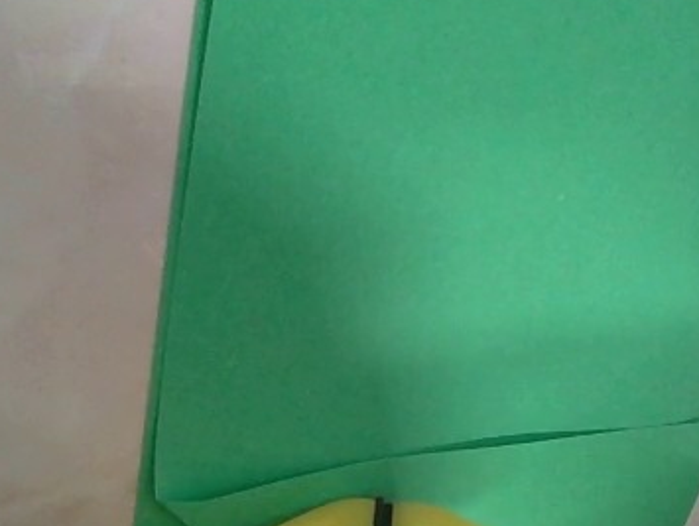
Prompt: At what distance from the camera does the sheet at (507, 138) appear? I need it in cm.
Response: 8.9

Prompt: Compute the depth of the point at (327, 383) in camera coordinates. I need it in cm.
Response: 8.5

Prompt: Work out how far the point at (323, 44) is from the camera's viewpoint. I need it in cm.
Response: 7.3

